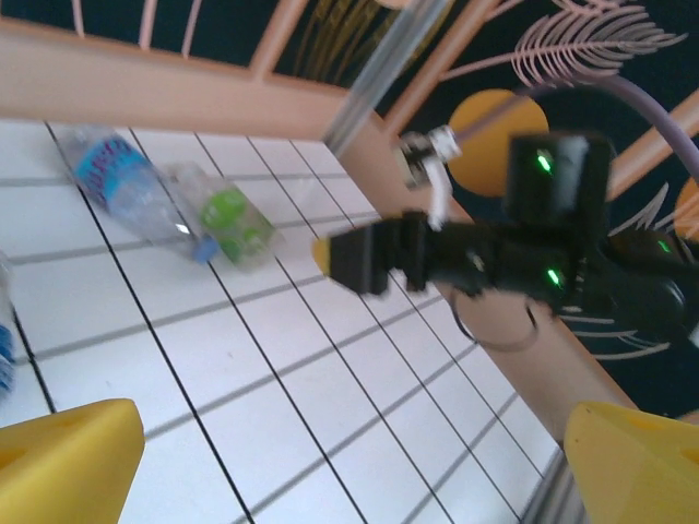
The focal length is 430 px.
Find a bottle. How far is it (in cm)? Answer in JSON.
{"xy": [117, 177], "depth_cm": 44.2}
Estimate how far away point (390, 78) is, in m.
0.823
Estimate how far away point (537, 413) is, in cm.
76.1
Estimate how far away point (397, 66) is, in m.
0.808
